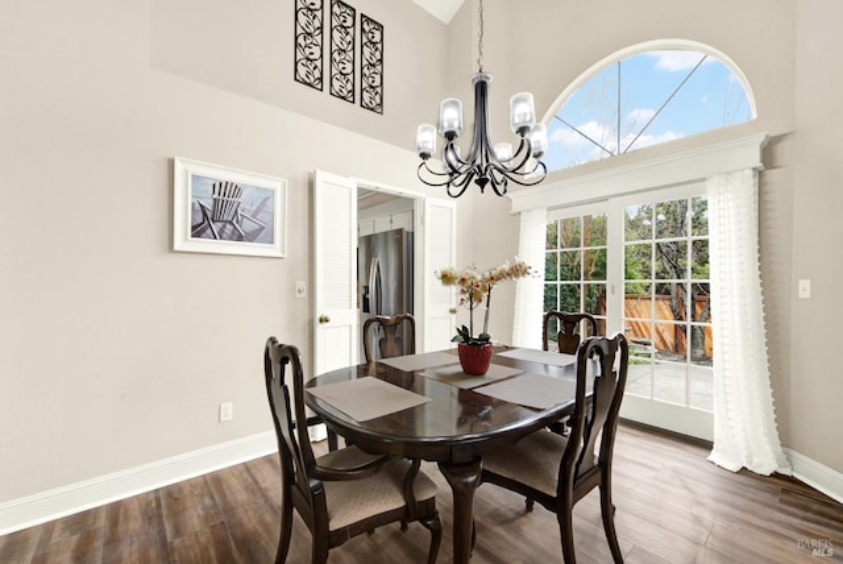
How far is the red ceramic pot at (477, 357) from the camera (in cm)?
179.2
